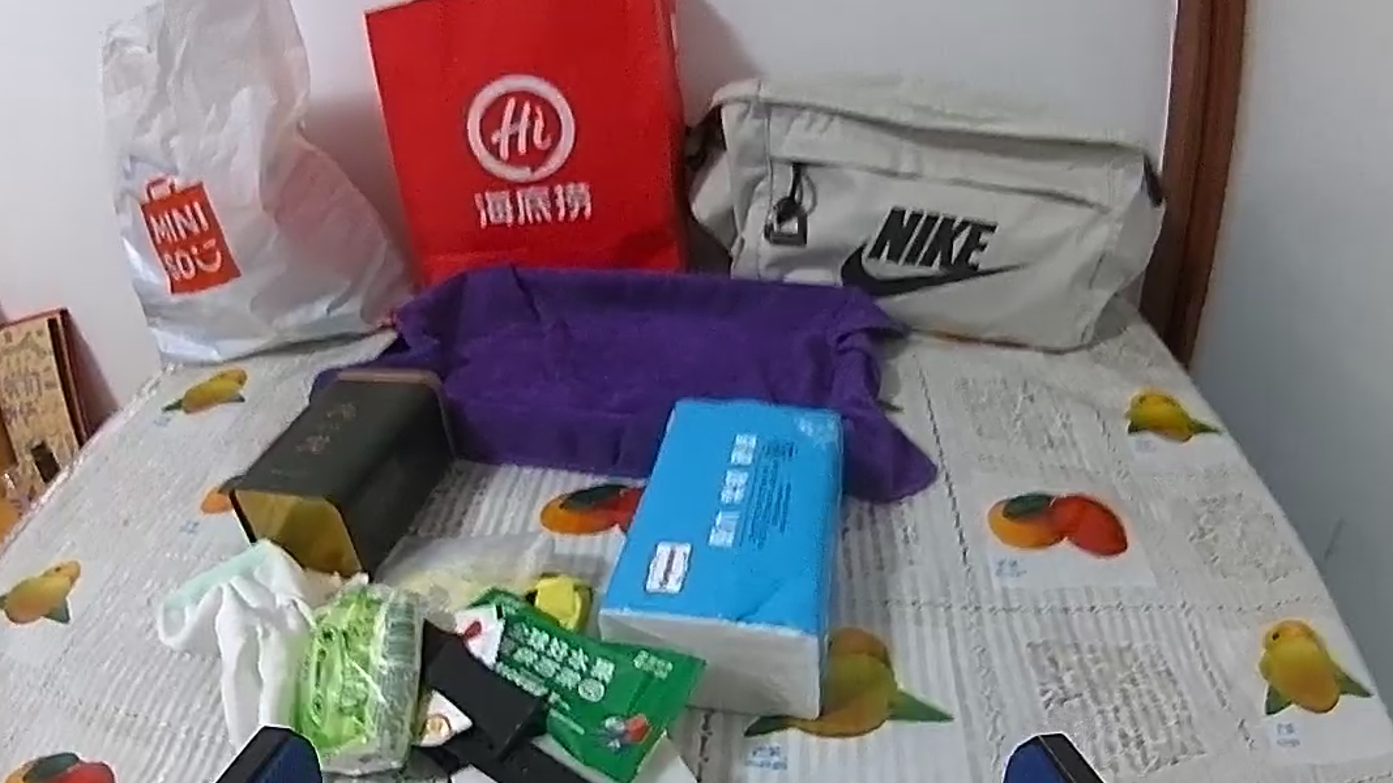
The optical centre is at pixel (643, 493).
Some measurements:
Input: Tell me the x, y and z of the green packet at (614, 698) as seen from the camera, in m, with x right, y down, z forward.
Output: (-0.018, 0.073, 0.298)
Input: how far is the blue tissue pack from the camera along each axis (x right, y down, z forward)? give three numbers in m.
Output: (0.024, 0.027, 0.320)
